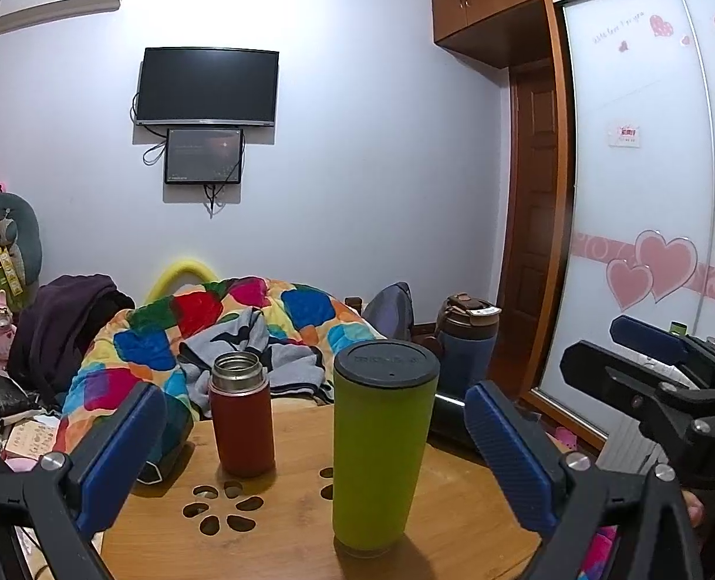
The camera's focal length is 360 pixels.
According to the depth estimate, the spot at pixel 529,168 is 7.6 ft from the camera.
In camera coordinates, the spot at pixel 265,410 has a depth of 1.1 ft.
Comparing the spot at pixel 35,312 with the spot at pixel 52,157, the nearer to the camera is the spot at pixel 35,312.
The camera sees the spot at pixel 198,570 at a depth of 0.7 ft.
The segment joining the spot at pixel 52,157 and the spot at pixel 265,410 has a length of 6.5 ft.
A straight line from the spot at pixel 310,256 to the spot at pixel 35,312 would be 5.1 ft long.
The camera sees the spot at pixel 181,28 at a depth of 4.6 ft.
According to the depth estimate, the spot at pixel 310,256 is 6.8 ft from the camera.
